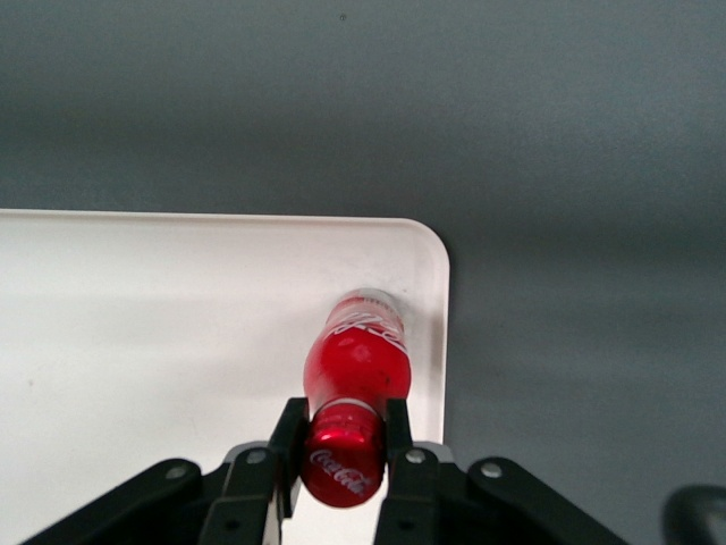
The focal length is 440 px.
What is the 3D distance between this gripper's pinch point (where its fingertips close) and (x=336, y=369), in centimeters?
2.5

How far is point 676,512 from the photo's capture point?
1.040 feet

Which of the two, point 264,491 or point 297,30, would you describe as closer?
point 264,491

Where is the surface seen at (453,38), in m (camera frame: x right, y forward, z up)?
(0.060, 0.307, 0.166)

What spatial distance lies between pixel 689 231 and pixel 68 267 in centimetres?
45.0

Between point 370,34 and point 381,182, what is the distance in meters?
0.105

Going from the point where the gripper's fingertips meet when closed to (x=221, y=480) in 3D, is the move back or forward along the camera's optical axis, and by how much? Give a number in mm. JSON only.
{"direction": "back", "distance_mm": 52}

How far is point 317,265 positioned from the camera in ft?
1.032

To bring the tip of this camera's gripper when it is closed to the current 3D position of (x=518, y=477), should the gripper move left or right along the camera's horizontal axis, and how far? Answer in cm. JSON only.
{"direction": "right", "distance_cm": 4.4}

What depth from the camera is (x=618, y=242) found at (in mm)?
310

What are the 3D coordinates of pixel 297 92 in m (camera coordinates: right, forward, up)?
(-0.050, 0.311, 0.129)

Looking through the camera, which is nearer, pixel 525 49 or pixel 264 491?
pixel 264 491

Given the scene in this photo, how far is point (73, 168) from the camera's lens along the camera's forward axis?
0.317 meters

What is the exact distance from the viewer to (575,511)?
87mm

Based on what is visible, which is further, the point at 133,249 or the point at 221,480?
the point at 133,249

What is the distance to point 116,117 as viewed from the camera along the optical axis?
31.5 cm

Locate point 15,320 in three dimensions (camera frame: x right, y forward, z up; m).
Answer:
(-0.263, 0.322, -0.036)

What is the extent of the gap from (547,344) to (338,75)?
0.800 feet

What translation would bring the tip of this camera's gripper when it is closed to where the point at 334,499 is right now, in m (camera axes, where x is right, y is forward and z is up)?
(-0.001, -0.023, -0.015)

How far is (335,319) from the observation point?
0.745ft

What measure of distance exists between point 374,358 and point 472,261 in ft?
0.508

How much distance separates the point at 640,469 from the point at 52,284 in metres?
0.453

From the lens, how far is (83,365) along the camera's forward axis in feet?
1.058

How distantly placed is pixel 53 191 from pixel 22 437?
0.186 m

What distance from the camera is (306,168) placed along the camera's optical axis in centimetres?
31.3
